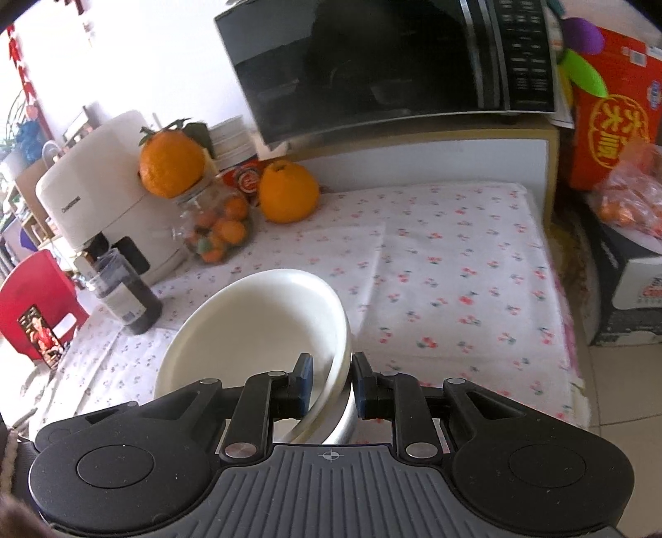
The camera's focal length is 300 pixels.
1. Estimate the camera's range to the white appliance @ (95,206). (in centimetres) Round it. Number only.
36
2. Next: point (588,343) or the dark bottle @ (123,298), which is closer to the camera?
dark bottle @ (123,298)
3. Relative to the camera, is point (387,137) nearer than point (545,281)? (yes/no)
no
4. Find the depth of point (102,139). (in centimetres) Round it. Number only.
34
5. How far apart, point to point, are point (387,137) and the dark bottle @ (123,298) (centimetres)? Round it. Number only.
46
6. Is point (418,281) less than 10cm out from the lens? (yes/no)
no
7. What distance is point (439,294) from the camera at (centimetres)? Round it. Number only.
30
